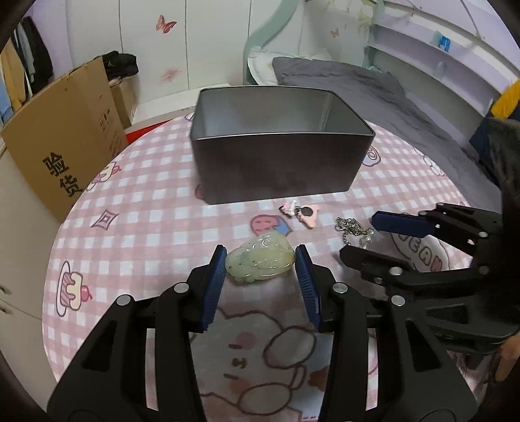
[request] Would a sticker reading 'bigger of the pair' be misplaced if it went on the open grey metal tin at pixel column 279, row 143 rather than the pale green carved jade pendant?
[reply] No
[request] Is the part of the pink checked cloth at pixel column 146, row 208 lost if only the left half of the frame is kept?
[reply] No
